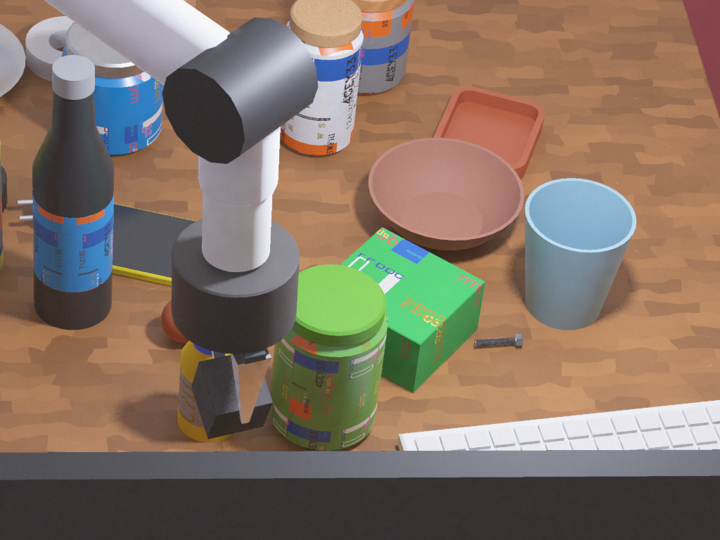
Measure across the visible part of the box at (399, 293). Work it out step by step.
Real span ≈ 10.9 cm
Edges: (356, 250), (455, 350)
Span in the image = √((455 - 356)² + (350 - 250)²) = 141 px
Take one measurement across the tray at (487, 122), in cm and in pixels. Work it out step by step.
Real span ≈ 8.6 cm
Edges: (448, 105), (536, 144)
Span in the image = √((536 - 448)² + (144 - 105)²) = 96 px
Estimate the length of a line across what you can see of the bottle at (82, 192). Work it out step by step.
Real span ≈ 5.9 cm
Edges: (32, 192), (113, 192)
Span in the image = 113 - 32 = 81 px
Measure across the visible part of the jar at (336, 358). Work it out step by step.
Real span ≈ 7.8 cm
Edges: (274, 350), (381, 364)
Span in the image = √((381 - 274)² + (364 - 350)²) = 108 px
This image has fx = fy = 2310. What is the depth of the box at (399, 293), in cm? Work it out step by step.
Distance = focal length × real span / span in the image = 2310 × 10.9 / 141 = 178.6 cm
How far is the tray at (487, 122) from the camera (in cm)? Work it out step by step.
Distance = focal length × real span / span in the image = 2310 × 8.6 / 96 = 206.9 cm
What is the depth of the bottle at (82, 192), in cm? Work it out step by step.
Distance = focal length × real span / span in the image = 2310 × 5.9 / 81 = 168.3 cm
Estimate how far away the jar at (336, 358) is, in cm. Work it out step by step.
Distance = focal length × real span / span in the image = 2310 × 7.8 / 108 = 166.8 cm
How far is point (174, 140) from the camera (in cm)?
195.0
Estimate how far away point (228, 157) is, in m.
1.359
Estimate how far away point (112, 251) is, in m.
1.753
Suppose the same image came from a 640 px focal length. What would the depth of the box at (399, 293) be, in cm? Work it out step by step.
Distance = focal length × real span / span in the image = 640 × 10.9 / 141 = 49.5 cm
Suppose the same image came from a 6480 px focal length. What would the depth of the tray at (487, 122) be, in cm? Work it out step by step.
Distance = focal length × real span / span in the image = 6480 × 8.6 / 96 = 580.5 cm
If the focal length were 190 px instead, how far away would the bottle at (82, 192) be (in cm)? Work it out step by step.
Distance = focal length × real span / span in the image = 190 × 5.9 / 81 = 13.8 cm
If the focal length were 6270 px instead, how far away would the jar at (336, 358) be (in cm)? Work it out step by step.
Distance = focal length × real span / span in the image = 6270 × 7.8 / 108 = 452.8 cm
